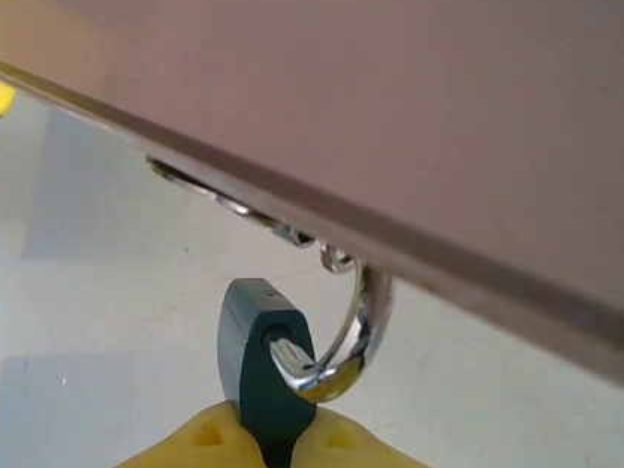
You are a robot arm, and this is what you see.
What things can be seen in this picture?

Padlock, metal fittings, brownish panel, gripper fingers, pale surface

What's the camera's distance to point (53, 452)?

10.3 inches

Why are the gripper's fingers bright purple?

They aren't purple; they're yellow.

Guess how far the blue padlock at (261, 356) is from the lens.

3.3 inches

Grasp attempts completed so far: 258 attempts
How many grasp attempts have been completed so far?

So far, 258 grasp attempts have been completed.

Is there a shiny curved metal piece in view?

Yes, there is a shiny curved metal piece in view.

